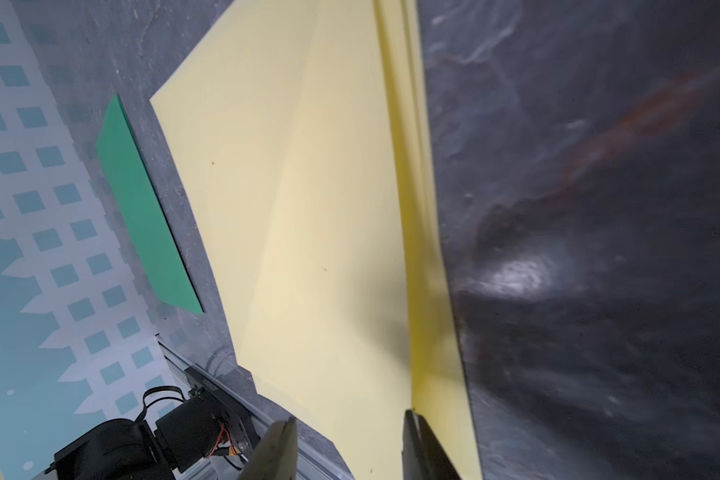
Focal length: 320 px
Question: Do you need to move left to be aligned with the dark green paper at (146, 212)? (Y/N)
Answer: Y

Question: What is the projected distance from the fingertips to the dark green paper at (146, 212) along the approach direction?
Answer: 245 mm

